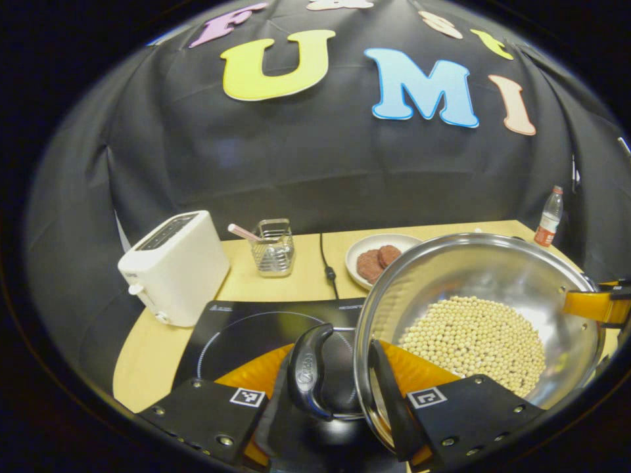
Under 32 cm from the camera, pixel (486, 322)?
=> Yes
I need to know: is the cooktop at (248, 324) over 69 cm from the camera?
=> No
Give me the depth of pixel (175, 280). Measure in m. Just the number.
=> 0.303
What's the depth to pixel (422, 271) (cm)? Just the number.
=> 19.0
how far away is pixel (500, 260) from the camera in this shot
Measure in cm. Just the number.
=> 18.1
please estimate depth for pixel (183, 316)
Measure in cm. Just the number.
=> 31.3
